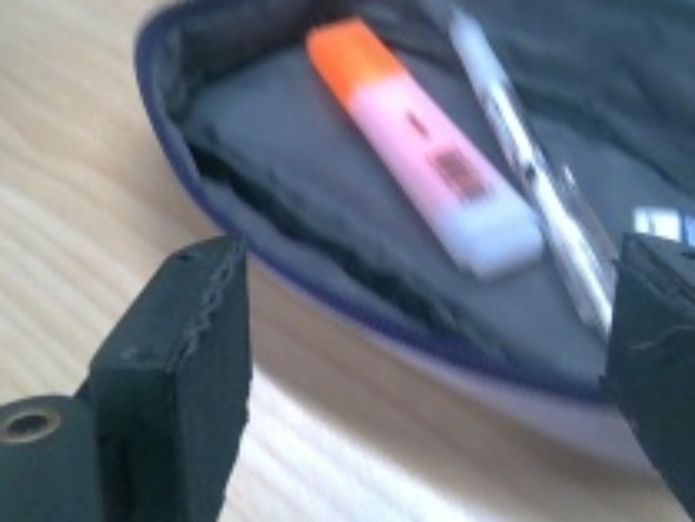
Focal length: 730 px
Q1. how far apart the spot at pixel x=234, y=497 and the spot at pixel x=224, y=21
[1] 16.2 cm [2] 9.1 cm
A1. 1

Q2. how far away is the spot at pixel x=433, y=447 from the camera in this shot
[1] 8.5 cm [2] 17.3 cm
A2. 2

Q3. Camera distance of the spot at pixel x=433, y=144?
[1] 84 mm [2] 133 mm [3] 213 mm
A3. 3

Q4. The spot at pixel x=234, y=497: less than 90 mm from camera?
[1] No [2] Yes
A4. 1

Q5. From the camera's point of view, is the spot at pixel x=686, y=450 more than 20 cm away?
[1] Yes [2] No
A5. 2

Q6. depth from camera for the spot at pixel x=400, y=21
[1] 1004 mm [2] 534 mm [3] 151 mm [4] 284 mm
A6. 4

